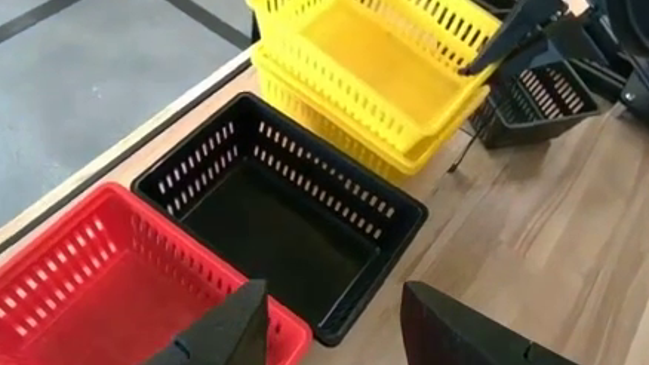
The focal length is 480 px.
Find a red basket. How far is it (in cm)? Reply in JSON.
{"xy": [110, 284], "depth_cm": 34.3}
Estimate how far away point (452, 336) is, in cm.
7.9
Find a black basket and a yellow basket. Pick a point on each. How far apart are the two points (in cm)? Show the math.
Black basket: pixel (538, 104), depth ≈ 52.3 cm
Yellow basket: pixel (374, 31), depth ≈ 49.8 cm
Offset across the image ≈ 19.7 cm
Depth offset = 52.3 - 49.8 = 2.5 cm
Total distance = √(offset across the image² + depth offset²) = √(19.7² + 2.5²) = 19.9 cm
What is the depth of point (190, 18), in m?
1.833
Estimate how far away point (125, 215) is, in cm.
32.1
